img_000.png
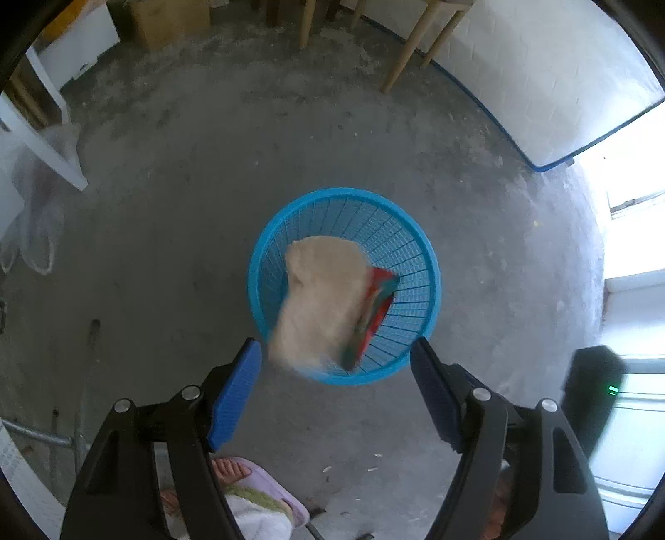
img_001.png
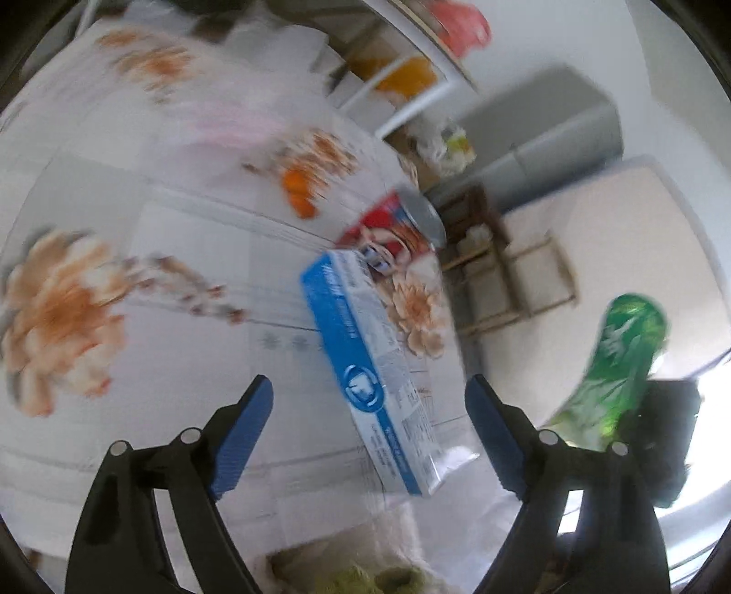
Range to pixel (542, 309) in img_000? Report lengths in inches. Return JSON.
{"estimate_in": 27.0}
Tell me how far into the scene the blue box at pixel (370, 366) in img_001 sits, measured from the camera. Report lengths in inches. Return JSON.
{"estimate_in": 7.6}
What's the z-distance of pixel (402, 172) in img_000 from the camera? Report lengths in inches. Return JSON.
{"estimate_in": 24.0}
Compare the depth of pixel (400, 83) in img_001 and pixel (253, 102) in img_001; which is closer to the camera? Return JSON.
{"estimate": "pixel (253, 102) in img_001"}
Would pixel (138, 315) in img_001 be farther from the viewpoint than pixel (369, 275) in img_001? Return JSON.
{"estimate": false}
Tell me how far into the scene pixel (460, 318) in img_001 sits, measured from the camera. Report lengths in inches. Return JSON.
{"estimate_in": 62.4}
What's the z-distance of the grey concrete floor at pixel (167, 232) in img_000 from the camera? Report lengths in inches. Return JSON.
{"estimate_in": 18.3}
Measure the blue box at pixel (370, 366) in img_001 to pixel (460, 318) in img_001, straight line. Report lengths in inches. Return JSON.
{"estimate_in": 58.9}
